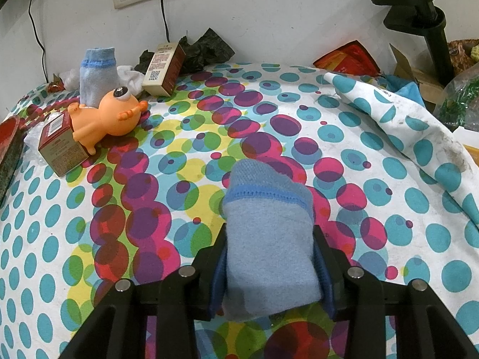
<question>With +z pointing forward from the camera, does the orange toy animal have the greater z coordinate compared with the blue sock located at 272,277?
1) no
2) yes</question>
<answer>2</answer>
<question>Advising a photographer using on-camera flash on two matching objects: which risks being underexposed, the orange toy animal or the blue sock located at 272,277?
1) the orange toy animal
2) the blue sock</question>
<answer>1</answer>
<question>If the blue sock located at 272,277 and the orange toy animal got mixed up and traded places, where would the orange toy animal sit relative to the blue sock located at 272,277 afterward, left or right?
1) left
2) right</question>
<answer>2</answer>
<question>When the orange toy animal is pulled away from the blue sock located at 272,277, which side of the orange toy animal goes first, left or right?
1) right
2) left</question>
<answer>2</answer>
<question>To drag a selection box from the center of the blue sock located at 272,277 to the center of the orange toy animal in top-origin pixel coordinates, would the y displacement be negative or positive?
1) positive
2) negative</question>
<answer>2</answer>
